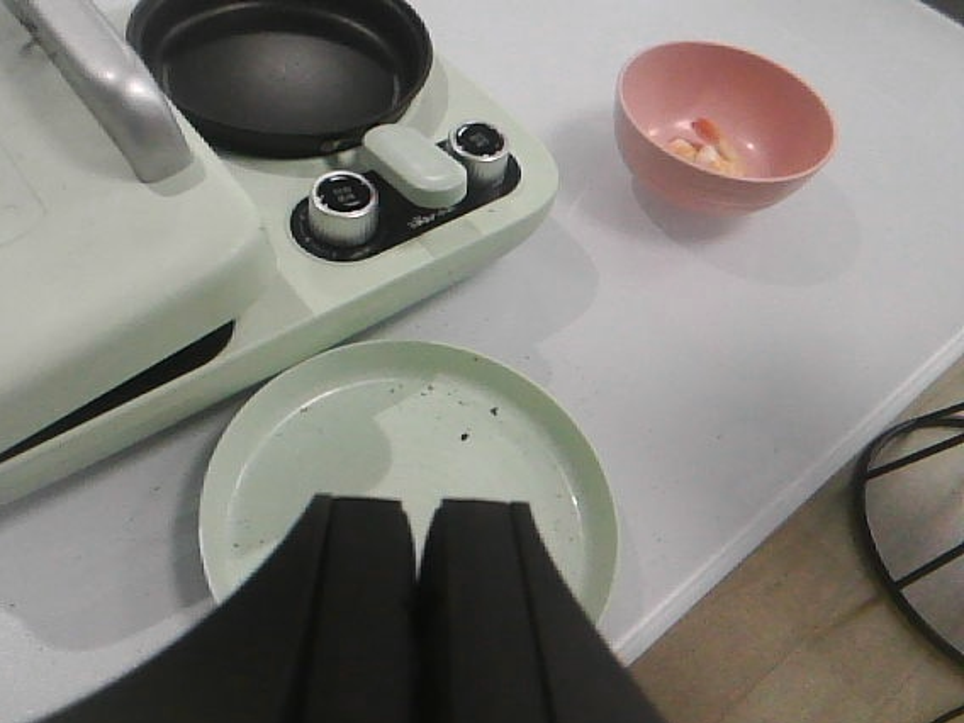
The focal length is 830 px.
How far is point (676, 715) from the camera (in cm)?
112.5
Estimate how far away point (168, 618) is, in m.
0.352
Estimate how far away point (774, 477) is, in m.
0.428
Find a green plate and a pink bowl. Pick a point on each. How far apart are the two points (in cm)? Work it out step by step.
Green plate: pixel (414, 423), depth ≈ 41.6 cm
Pink bowl: pixel (773, 117), depth ≈ 54.6 cm
Difference in the image plane ≈ 30.0 cm
Depth difference = 54.6 − 41.6 = 13.0 cm
Distance = √(difference in the image plane² + depth difference²) = √(30.0² + 13.0²) = 32.7 cm
